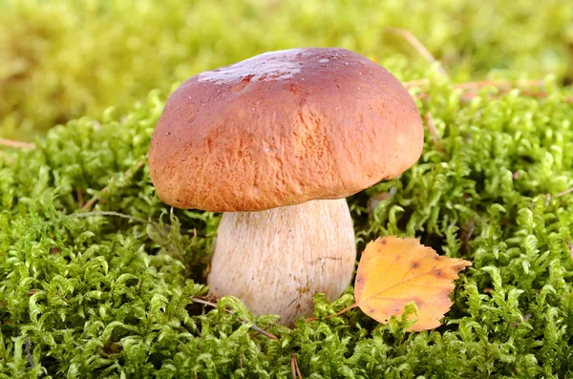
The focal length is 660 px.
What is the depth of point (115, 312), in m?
0.231
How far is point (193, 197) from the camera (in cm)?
21.1
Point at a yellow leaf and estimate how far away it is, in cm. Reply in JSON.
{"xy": [405, 281], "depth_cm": 23.0}
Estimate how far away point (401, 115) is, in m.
0.218
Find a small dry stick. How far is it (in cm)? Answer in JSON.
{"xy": [231, 313], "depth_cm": 23.8}
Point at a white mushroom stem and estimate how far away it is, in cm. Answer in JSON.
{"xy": [284, 258], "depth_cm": 24.2}
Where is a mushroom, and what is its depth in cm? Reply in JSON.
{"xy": [283, 166], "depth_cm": 20.3}
